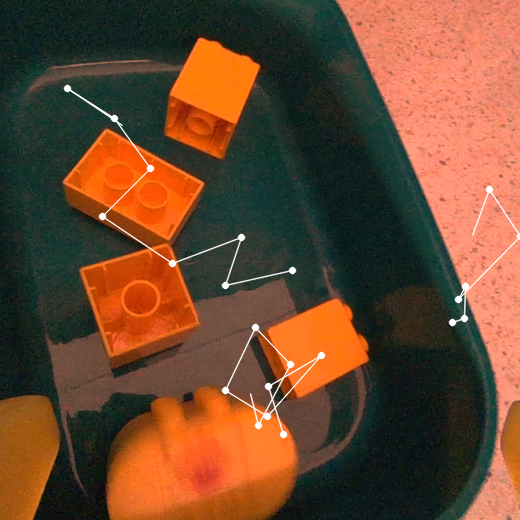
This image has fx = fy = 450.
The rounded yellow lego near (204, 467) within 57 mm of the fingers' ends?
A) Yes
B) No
B)

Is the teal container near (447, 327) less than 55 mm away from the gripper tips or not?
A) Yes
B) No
B)

